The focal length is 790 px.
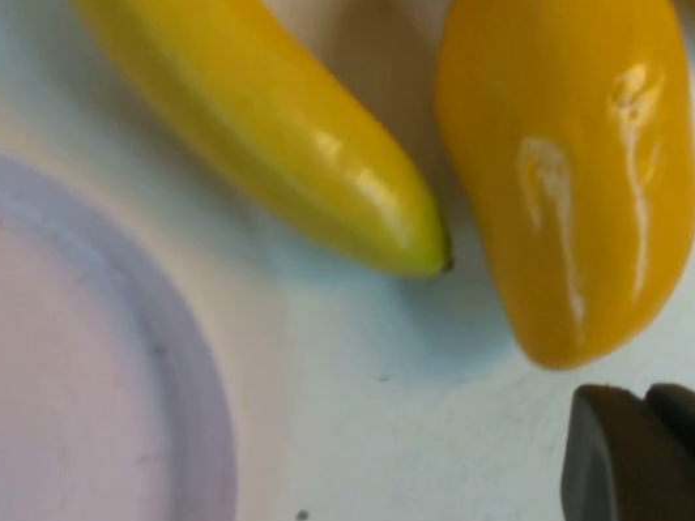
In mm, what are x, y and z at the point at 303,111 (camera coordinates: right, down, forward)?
(-11, -37, 200)

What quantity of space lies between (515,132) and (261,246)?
8.1cm

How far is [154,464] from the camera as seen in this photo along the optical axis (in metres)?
0.229

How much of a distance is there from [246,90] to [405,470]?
12.8 cm

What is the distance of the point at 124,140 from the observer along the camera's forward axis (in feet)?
0.730

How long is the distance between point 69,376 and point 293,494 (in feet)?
0.247

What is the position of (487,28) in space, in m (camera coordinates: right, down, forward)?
(0.034, -0.057, 0.197)

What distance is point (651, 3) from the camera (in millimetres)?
192

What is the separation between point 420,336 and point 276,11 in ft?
0.349

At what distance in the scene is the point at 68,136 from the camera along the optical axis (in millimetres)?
219

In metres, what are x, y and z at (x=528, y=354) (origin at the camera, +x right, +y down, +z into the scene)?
(0.049, 0.025, 0.214)

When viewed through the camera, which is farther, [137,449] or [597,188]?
[137,449]

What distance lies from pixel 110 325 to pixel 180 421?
34mm

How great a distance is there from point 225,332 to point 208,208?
0.037 m

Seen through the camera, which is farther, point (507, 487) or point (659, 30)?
point (507, 487)

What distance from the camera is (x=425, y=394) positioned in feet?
0.815

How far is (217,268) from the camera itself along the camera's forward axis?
0.757 feet

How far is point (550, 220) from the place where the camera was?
0.195 m

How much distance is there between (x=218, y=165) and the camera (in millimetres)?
209

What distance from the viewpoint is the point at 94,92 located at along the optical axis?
22.1 cm

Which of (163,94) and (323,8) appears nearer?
(163,94)
